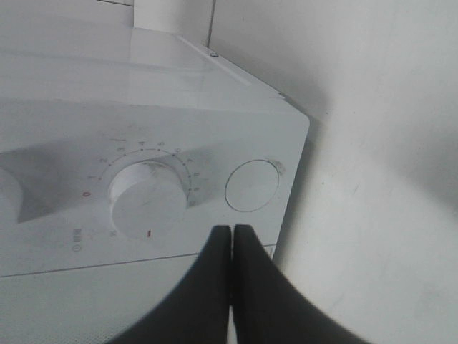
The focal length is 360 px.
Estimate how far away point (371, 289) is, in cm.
18.3
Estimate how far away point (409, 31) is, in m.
0.164
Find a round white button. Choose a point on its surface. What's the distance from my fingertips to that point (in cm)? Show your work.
Where the fingertips would meet: pixel (229, 251), depth ≈ 12.0 cm
Round white button: pixel (252, 185), depth ≈ 21.2 cm
Ahead = object depth - fingertip depth = 21.2 - 12.0 = 9.2 cm
Right of the fingertips ≈ 1.4 cm
Down from the fingertips ≈ -1.5 cm
Distance = √(ahead² + right² + down²) = √(9.2² + 1.4² + (-1.5)²) = 9.4 cm
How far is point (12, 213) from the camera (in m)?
0.151
